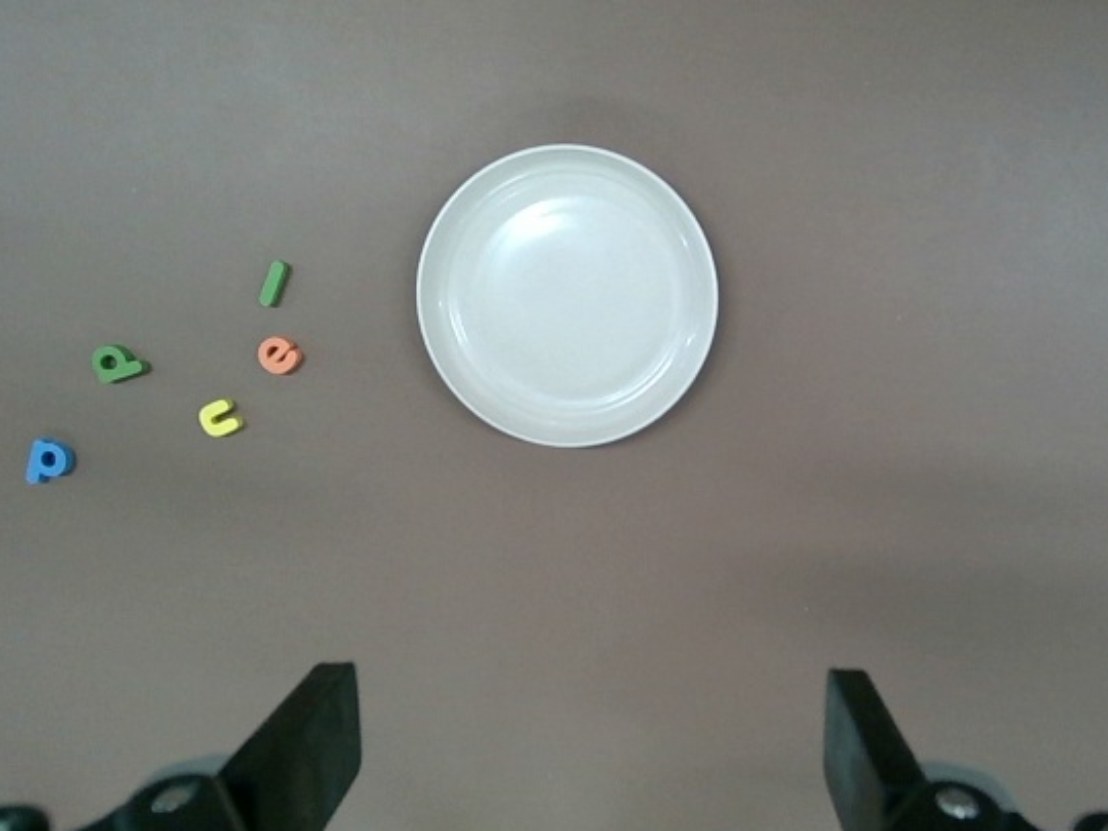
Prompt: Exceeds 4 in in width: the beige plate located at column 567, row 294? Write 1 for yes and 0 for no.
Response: 1

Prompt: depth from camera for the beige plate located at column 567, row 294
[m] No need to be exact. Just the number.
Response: 0.54

